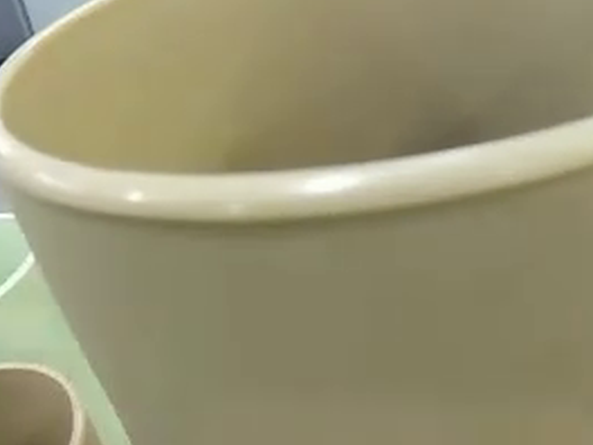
The point at (389, 124) has a depth from the camera of 4.7 inches.
The camera sees the point at (347, 122) at a depth of 4.7 inches.
The point at (254, 147) appears at a camera distance of 4.6 inches.
Looking through the camera, the point at (528, 48) is about 4.2 inches away.
As far as I can tell, the point at (102, 64) is 3.9 inches from the camera.
The camera is separated from the point at (232, 5) by 4.3 inches.
